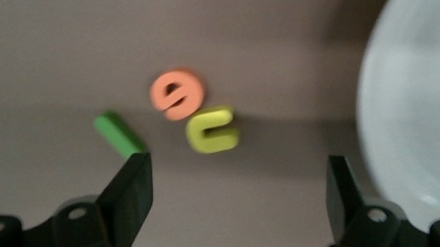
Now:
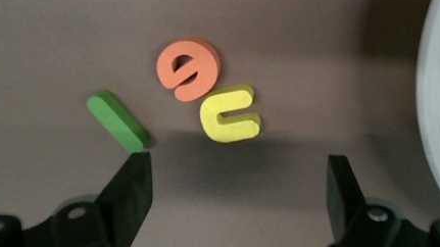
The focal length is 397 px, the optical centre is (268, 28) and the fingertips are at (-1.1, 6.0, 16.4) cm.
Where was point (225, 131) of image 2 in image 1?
[208, 144]
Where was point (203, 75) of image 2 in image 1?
[190, 99]
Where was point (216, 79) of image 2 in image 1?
[201, 102]
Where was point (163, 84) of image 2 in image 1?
[156, 106]
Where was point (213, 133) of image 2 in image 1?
[199, 146]
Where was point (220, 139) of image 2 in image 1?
[204, 151]
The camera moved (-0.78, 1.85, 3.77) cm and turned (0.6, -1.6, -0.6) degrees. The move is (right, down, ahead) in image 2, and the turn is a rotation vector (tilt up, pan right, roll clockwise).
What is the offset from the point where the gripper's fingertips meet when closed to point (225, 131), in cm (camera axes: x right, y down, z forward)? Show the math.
In image 1: (208, 144)
Lens distortion: small
Without the rotation = (208, 144) rotated by (-0.6, 1.6, 0.6) degrees = (218, 147)
Shift in y = 147 - 131 = 16 px
Pixels from centre = 147 - 28 = 119 px
Depth = (focal length * move down - pixels from centre * move ahead) / shift = (397 * 1.85 - 119 * 3.77) / 16 = (734.45 - 448.63) / 16 = 285.82 / 16 = 17.9 cm
Right of the camera = (x - centre x) * depth / focal length = (225 - 268) * 17.9 / 397 = -1.9 cm
Down from the camera = (y - centre y) * depth / focal length = (131 - 28) * 17.9 / 397 = 4.6 cm
From the fingertips = (right, down, depth) - fingertips = (-1.9, 4.6, 17.9) - (-1.1, 6.0, 16.4) = (-0.8, -1.4, 1.5) cm
Between the fingers? no
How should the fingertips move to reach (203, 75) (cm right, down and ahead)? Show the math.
In image 1: (190, 99)
Lens distortion: small
Without the rotation = (190, 99) rotated by (-0.6, 1.6, 0.6) degrees = (201, 102)
Shift in y = 102 - 75 = 27 px
Pixels from centre = 102 - 28 = 74 px
Depth = (focal length * move down - pixels from centre * move ahead) / shift = (397 * 1.85 - 74 * 3.77) / 27 = (734.45 - 278.98) / 27 = 455.47 / 27 = 16.9 cm
Right of the camera = (x - centre x) * depth / focal length = (203 - 268) * 16.9 / 397 = -2.8 cm
Down from the camera = (y - centre y) * depth / focal length = (75 - 28) * 16.9 / 397 = 2.0 cm
From the fingertips = (right, down, depth) - fingertips = (-2.8, 2.0, 16.9) - (-1.1, 6.0, 16.4) = (-1.7, -4.0, 0.5) cm
Between the fingers? no
